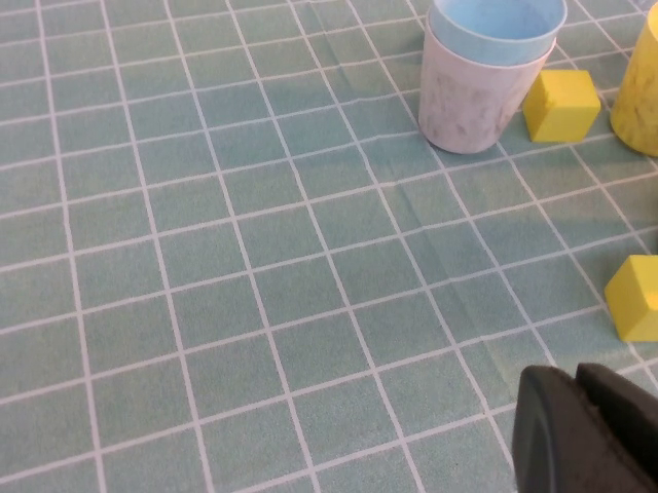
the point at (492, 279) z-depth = 37.2 cm
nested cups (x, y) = (478, 71)
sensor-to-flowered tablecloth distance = Not in the image
